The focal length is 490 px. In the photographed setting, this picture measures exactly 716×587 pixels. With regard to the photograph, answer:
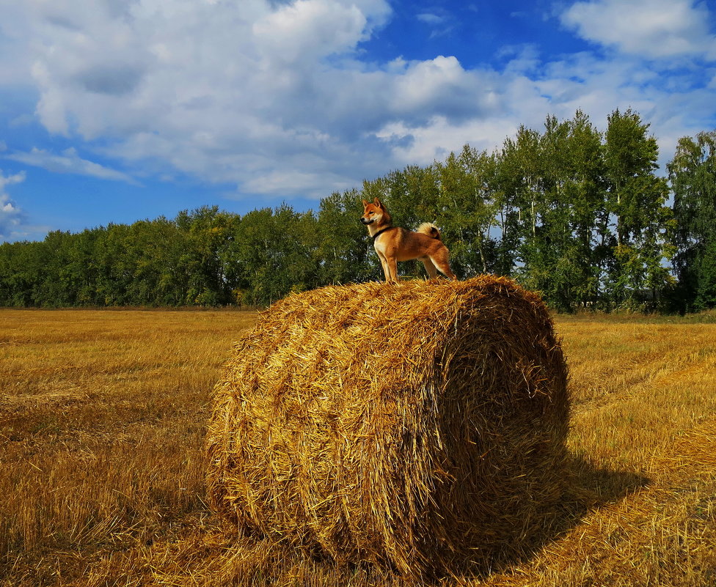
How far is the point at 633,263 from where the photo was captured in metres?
35.3

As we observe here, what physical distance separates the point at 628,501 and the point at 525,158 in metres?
41.0

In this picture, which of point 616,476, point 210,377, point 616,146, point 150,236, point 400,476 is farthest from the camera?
point 150,236

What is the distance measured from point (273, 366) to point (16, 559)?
2406 millimetres

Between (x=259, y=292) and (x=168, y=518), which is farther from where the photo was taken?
(x=259, y=292)

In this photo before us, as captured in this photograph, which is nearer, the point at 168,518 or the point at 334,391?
the point at 334,391

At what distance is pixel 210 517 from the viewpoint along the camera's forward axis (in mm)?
4703

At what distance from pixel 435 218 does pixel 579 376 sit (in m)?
34.6

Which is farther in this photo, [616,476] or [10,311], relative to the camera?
[10,311]

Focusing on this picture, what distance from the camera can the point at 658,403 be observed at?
8398mm

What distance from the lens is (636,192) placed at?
36125mm

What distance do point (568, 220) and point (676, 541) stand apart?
38.1 metres

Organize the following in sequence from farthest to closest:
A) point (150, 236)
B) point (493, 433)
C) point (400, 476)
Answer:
1. point (150, 236)
2. point (493, 433)
3. point (400, 476)

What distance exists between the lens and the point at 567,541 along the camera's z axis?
13.8ft

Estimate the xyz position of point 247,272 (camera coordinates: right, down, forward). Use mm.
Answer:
(-13292, -2561, 59094)

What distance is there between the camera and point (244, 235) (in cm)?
5981

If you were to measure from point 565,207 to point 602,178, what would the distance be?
3.92 m

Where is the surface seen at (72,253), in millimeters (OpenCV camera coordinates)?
(-45259, -6275, 77750)

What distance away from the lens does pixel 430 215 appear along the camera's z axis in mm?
44875

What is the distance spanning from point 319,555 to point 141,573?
1.36 meters

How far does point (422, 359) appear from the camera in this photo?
12.1 feet

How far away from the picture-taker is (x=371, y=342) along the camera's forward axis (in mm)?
3857

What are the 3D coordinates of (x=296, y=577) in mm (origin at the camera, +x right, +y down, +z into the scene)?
(-461, 2119, 3654)
